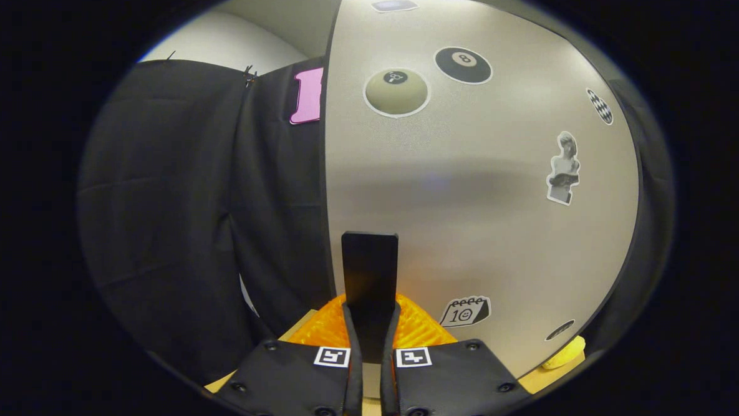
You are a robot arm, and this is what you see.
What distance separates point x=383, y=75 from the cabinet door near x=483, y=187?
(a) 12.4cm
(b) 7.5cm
(a) 12.4cm
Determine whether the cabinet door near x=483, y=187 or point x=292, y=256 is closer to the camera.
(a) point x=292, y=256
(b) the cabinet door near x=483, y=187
(b) the cabinet door near x=483, y=187
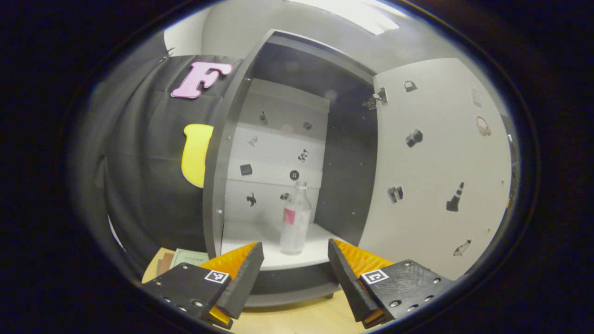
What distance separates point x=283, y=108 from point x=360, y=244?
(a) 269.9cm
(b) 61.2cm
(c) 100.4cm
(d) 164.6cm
(b) 61.2cm
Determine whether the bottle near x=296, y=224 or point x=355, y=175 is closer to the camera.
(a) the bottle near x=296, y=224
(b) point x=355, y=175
(a) the bottle near x=296, y=224
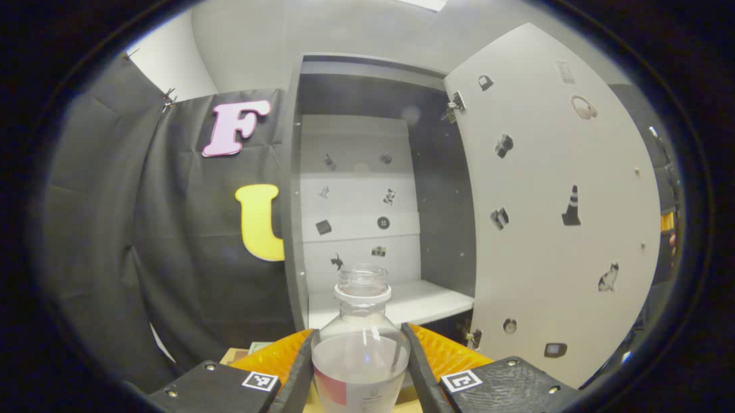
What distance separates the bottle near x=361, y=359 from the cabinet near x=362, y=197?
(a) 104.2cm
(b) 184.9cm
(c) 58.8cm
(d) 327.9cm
(c) 58.8cm
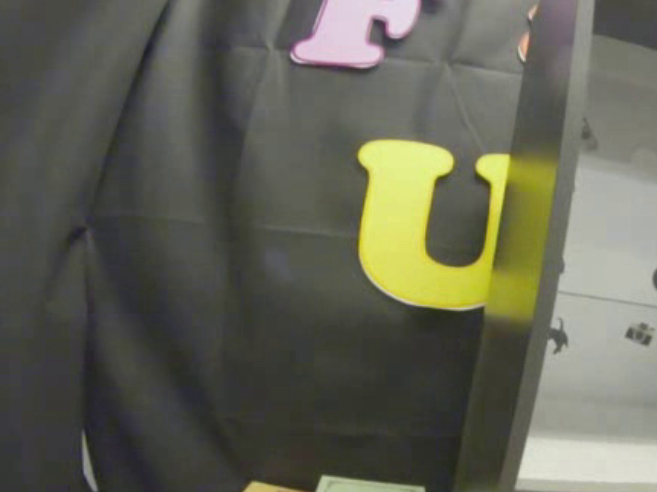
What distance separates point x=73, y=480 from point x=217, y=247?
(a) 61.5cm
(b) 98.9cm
(a) 61.5cm
